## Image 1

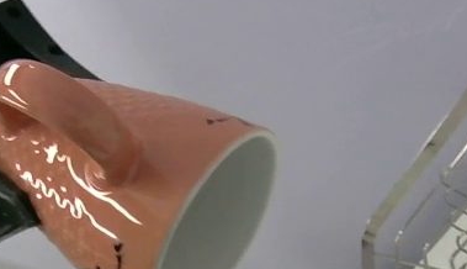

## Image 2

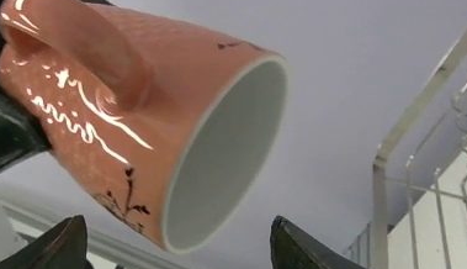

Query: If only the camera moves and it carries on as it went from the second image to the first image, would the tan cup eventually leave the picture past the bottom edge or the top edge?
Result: the bottom edge
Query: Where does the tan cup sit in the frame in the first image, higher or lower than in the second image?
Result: lower
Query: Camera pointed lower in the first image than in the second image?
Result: no
